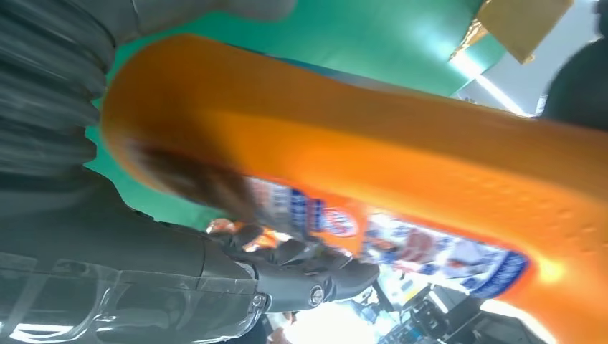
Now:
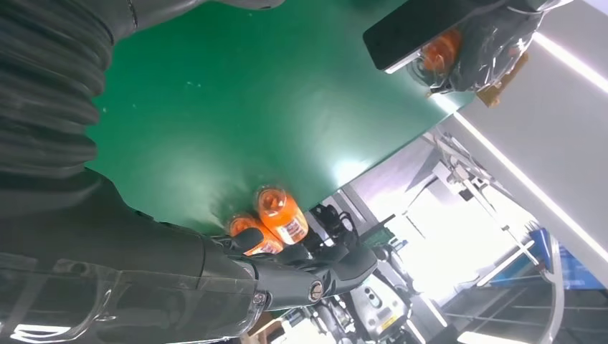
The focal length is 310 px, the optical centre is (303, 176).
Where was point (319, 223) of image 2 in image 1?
hidden
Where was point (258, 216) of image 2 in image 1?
hidden
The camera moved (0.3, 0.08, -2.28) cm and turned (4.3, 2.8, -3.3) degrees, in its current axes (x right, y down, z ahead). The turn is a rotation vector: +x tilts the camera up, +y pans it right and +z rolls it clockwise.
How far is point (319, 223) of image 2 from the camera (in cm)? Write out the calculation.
Same point in image 1: hidden, so can't triangulate
Depth: about 147.4 cm
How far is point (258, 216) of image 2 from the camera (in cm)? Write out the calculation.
Same point in image 1: hidden, so can't triangulate
Depth: about 56.4 cm
